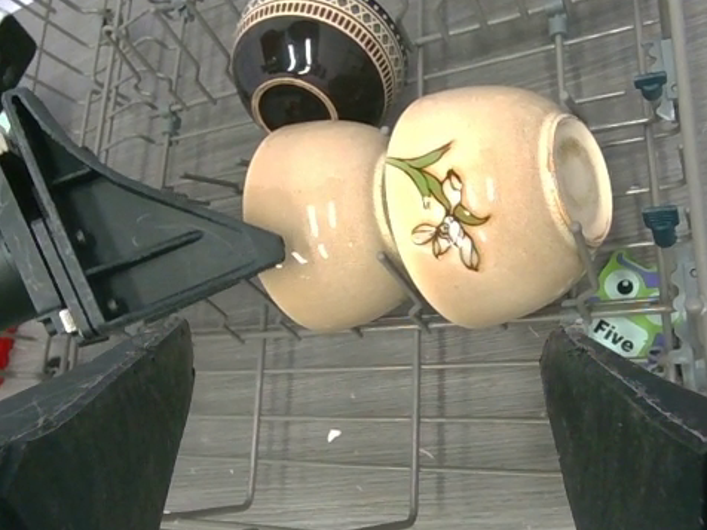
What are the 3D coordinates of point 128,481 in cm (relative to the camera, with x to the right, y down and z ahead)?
(-3.9, 3.8, 11.3)

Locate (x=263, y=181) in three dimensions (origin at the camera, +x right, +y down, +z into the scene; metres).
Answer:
(-0.042, -0.039, 0.307)

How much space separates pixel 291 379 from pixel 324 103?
185 mm

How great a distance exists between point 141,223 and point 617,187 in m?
0.259

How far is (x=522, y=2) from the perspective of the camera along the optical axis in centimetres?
38.2

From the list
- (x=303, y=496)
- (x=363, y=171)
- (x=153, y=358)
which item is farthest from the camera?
(x=303, y=496)

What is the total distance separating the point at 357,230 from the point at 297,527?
0.215 metres

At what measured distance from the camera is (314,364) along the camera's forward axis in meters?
0.431

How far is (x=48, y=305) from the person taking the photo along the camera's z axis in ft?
0.839

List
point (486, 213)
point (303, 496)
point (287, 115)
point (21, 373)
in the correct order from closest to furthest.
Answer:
point (486, 213), point (287, 115), point (303, 496), point (21, 373)

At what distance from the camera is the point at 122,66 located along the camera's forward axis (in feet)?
2.042

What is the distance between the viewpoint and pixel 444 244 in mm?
263

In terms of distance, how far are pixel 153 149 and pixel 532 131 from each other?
1.316ft

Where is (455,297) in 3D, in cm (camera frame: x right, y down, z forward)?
(4.4, 1.4, 27.4)

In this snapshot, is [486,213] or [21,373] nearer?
[486,213]

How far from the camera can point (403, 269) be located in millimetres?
307

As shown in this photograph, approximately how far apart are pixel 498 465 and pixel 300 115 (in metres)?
0.230

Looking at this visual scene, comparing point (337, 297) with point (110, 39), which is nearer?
point (337, 297)

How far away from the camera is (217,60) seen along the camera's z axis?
56.2 centimetres

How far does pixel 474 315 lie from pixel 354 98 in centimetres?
15.6

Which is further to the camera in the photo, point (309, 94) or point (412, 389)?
point (412, 389)

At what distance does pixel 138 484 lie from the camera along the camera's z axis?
0.118 metres

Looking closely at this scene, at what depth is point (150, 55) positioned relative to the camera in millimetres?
610
